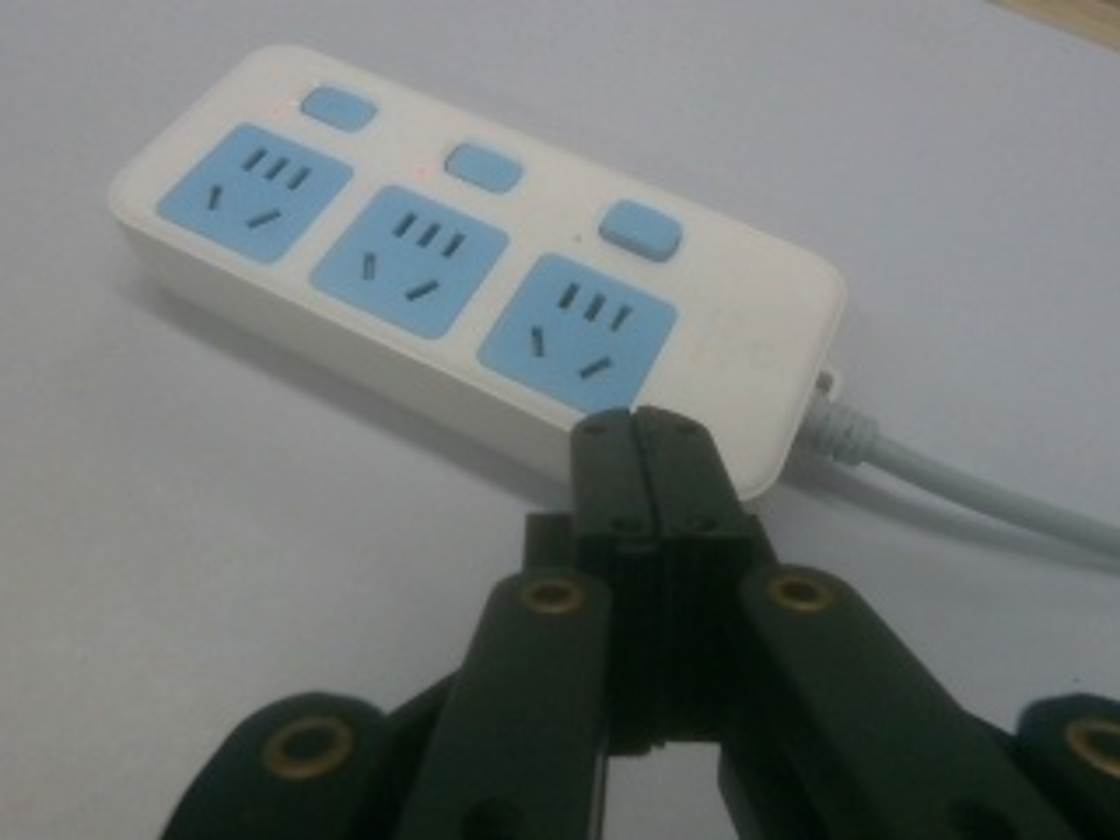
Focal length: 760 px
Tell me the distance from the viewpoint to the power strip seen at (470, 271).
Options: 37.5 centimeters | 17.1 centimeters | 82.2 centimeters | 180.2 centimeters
17.1 centimeters
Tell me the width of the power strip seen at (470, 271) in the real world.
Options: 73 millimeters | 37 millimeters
73 millimeters
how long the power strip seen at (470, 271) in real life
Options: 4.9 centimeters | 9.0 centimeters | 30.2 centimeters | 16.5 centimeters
16.5 centimeters
